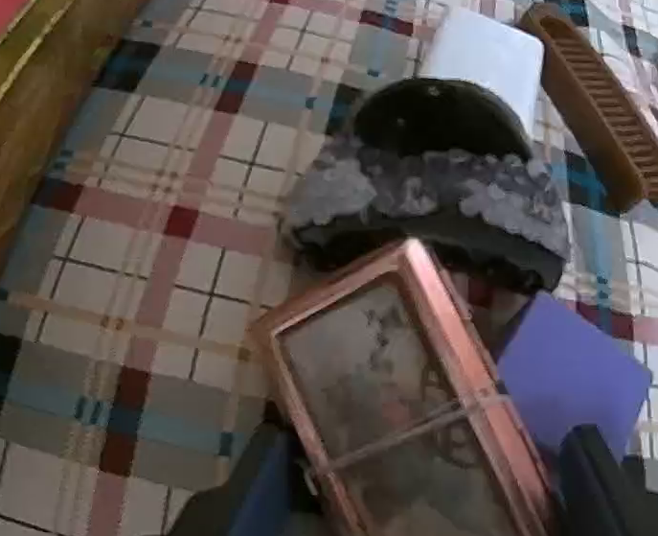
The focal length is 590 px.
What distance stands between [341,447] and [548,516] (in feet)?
0.137

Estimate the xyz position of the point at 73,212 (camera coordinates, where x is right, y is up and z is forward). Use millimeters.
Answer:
(-69, 15, 147)

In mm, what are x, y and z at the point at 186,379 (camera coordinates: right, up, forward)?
(-33, -25, 130)

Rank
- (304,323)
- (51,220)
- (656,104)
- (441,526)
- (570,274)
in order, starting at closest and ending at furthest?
(441,526), (304,323), (51,220), (570,274), (656,104)

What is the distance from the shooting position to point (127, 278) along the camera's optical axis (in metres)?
0.140

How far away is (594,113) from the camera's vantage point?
0.186 meters

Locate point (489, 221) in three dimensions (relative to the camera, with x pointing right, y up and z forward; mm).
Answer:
(38, 11, 134)

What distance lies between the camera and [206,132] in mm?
167

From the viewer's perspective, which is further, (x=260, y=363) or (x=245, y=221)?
(x=245, y=221)

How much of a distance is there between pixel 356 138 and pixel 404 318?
0.046m

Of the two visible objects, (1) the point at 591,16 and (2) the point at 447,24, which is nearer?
(2) the point at 447,24

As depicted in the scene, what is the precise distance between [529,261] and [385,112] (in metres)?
0.050

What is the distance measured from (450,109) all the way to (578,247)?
2.79 inches

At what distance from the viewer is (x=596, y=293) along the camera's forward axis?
6.39 inches

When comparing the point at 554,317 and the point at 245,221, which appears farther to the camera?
the point at 245,221

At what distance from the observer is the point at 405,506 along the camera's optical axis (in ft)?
0.338

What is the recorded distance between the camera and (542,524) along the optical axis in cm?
9.4

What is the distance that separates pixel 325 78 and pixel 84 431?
0.129m

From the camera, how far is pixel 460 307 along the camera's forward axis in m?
0.113

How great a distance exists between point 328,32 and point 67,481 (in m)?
0.165

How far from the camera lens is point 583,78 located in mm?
197

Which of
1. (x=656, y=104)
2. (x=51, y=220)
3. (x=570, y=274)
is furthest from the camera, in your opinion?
(x=656, y=104)

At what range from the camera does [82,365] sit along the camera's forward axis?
0.127 meters
